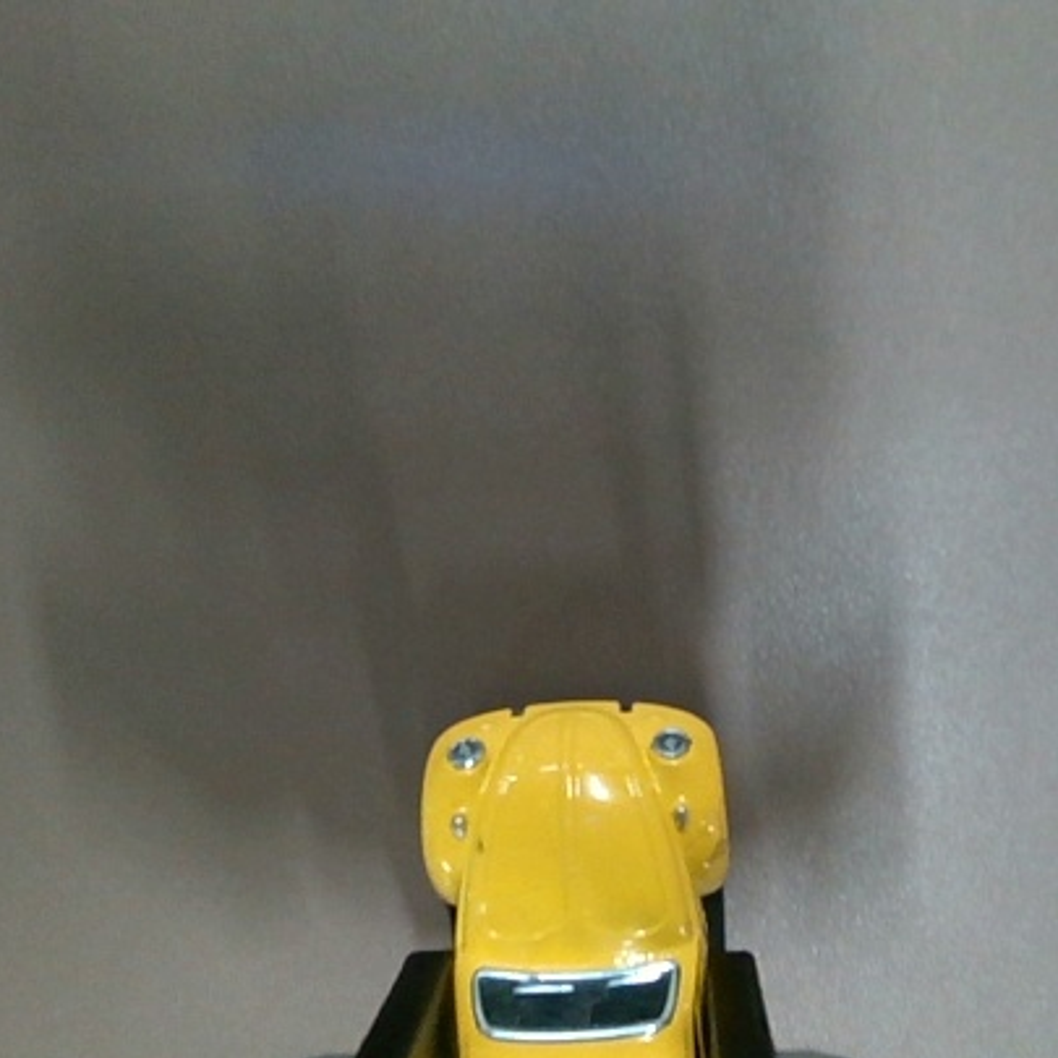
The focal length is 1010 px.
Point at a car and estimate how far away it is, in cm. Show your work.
Pixel: (576, 842)
Edges: (455, 977), (706, 977)
Apparent size = 706 − 455 = 251 px
Physical size ≈ 3.4 cm
Distance from the camera = focal length × physical size / apparent size = 1010 × 3.4 / 251 = 13.7 cm
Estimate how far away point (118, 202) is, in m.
0.15
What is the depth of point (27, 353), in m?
0.16
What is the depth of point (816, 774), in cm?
16.9
